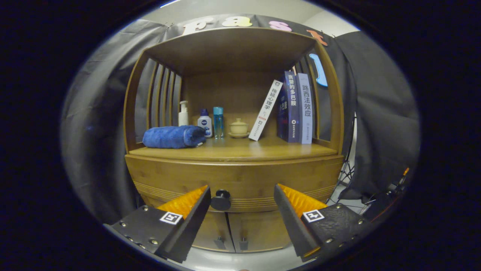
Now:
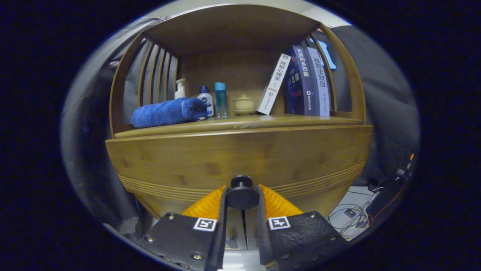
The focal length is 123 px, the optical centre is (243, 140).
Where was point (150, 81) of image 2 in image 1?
[156, 103]
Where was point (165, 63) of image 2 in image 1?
[170, 82]
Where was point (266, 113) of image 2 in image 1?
[256, 140]
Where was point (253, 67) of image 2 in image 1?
[250, 90]
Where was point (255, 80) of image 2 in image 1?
[250, 103]
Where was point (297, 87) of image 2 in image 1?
[285, 115]
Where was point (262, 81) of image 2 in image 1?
[257, 104]
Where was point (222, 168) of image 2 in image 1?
[211, 184]
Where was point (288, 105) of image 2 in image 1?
[279, 129]
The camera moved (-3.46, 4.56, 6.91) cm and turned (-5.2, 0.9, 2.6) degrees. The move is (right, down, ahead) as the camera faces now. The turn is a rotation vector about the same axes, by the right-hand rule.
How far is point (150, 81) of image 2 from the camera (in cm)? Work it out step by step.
Match in image 1: (156, 103)
Lens distortion: too large to triangulate
Estimated depth ≈ 25.7 cm
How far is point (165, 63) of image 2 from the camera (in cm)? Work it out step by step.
Match in image 1: (170, 82)
Lens distortion: too large to triangulate
Estimated depth ≈ 30.7 cm
